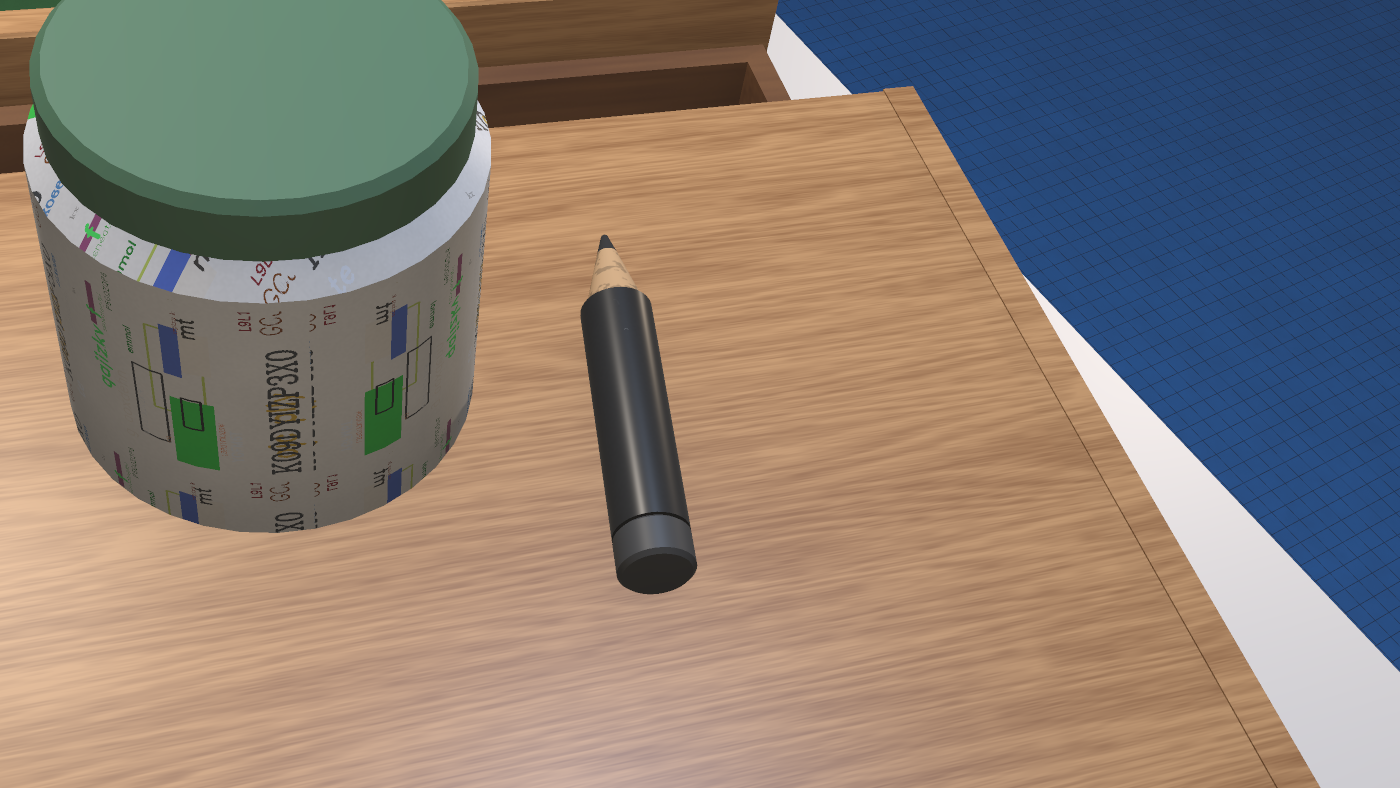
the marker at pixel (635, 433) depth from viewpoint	15 inches
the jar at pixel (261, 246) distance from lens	12 inches
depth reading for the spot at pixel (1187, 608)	15 inches
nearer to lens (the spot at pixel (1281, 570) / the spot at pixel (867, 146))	The spot at pixel (867, 146)
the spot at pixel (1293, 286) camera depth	81 inches
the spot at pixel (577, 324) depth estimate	16 inches
